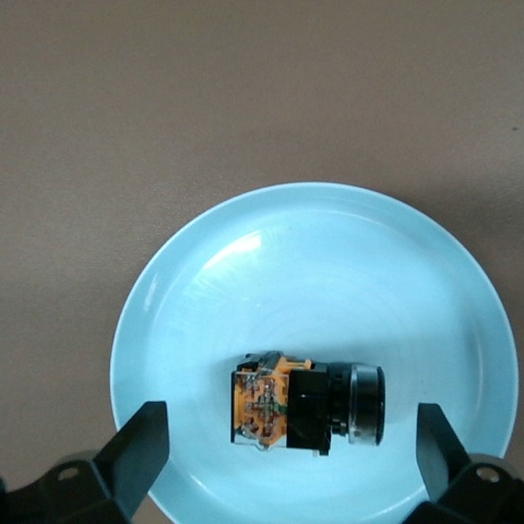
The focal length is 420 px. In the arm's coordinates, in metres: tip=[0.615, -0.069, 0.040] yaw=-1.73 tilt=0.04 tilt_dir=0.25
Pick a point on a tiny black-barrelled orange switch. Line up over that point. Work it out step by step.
Tiny black-barrelled orange switch: pixel (306, 402)
Spot straight below the gripper: (295, 410)
Offset right in the picture: about 0.006 m
Offset up in the picture: about 0.003 m
Picture right, in the arm's axes = (cos(yaw), sin(yaw)) = (cos(-1.73), sin(-1.73)) = (-0.159, -0.987)
Picture up, in the arm's axes = (-sin(yaw), cos(yaw)) = (0.987, -0.159)
Move = offset right * picture right + offset up * picture up = 0.006 * (-0.159, -0.987) + 0.003 * (0.987, -0.159) = (0.002, -0.006) m
Goal = tip + move = (0.615, -0.069) + (0.002, -0.006) = (0.617, -0.075) m
Distance to move = sqrt(0.002^2 + (-0.006)^2) = 0.006 m
Lined up before moving (within 0.02 m)? 0.006 < 0.02, so yes
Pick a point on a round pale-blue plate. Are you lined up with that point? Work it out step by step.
Round pale-blue plate: pixel (294, 252)
Spot straight below the gripper: (295, 410)
Offset right in the picture: about -0.001 m
Offset up in the picture: about 0.067 m
Picture right, in the arm's axes = (cos(yaw), sin(yaw)) = (cos(-1.73), sin(-1.73)) = (-0.159, -0.987)
Picture up, in the arm's axes = (-sin(yaw), cos(yaw)) = (0.987, -0.159)
Move = offset right * picture right + offset up * picture up = -0.001 * (-0.159, -0.987) + 0.067 * (0.987, -0.159) = (0.066, -0.010) m
Goal = tip + move = (0.615, -0.069) + (0.066, -0.010) = (0.681, -0.079) m
Distance to move = sqrt(0.066^2 + (-0.010)^2) = 0.067 m
Lined up (within 0.02 m)? 0.067 >= 0.02, so no
